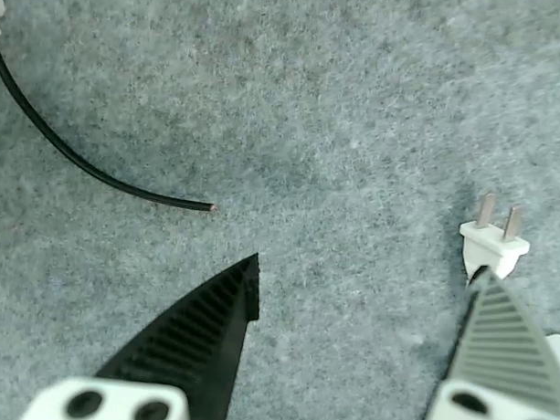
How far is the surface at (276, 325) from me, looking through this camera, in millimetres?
around 201mm
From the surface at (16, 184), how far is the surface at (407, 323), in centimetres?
around 19.4cm
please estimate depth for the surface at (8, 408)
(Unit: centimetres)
around 23.8cm
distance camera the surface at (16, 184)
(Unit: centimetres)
around 19.4cm
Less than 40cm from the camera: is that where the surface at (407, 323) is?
yes
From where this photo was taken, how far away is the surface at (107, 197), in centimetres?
around 19.1cm
